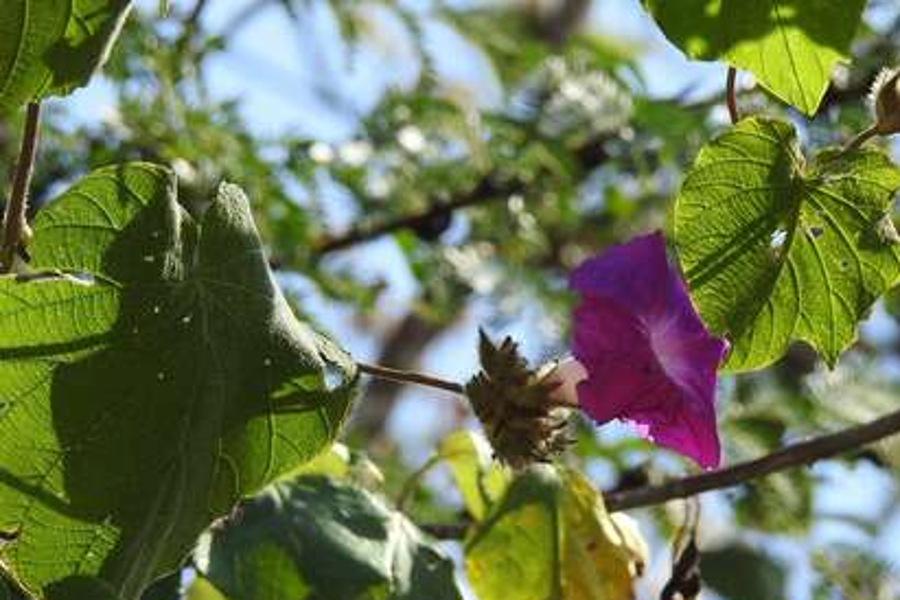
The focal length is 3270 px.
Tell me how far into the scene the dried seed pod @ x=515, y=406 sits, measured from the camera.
29.0 inches
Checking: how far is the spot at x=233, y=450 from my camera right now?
27.1 inches
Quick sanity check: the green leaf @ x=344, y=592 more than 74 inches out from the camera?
nope
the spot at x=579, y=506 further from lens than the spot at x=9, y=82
yep
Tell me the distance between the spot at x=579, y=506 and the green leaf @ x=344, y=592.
3.1 inches
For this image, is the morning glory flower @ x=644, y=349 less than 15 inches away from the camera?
nope
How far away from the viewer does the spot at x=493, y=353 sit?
29.0 inches
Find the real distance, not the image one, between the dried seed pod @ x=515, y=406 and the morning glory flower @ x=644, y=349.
1.4 inches
